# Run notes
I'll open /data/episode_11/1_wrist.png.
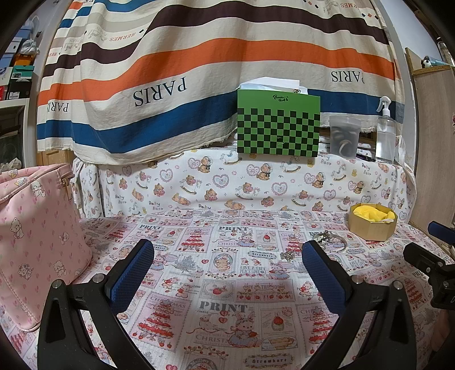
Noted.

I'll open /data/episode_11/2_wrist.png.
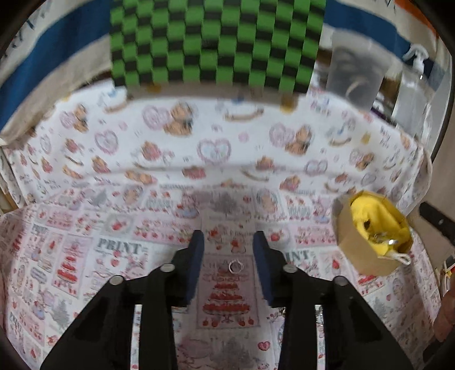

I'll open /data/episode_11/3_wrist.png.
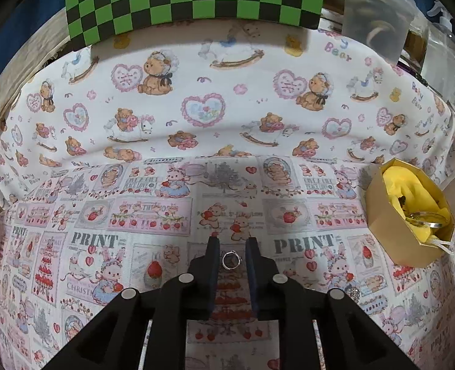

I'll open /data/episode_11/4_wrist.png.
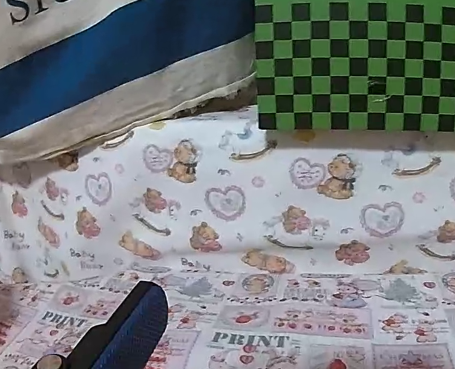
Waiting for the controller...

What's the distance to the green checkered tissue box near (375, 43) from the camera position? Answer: 22.7 centimetres.
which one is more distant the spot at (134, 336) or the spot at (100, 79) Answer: The spot at (100, 79).
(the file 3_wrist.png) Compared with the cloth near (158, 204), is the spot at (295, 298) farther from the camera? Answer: No.
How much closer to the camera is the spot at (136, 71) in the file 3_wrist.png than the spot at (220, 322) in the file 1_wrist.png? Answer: 2.7 centimetres.
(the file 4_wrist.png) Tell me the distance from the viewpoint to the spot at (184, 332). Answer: 26.3 centimetres.
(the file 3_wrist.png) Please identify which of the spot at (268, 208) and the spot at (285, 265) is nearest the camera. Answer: The spot at (285, 265).
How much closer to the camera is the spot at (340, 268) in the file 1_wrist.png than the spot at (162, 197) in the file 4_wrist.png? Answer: 27.4 centimetres.
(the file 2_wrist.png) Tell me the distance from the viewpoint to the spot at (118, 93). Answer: 13.4 centimetres.
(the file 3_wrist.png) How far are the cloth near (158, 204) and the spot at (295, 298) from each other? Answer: 12.8 centimetres.
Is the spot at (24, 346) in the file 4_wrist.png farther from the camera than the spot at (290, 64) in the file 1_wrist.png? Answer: No.
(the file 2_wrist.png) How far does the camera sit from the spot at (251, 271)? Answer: 15.3 centimetres.
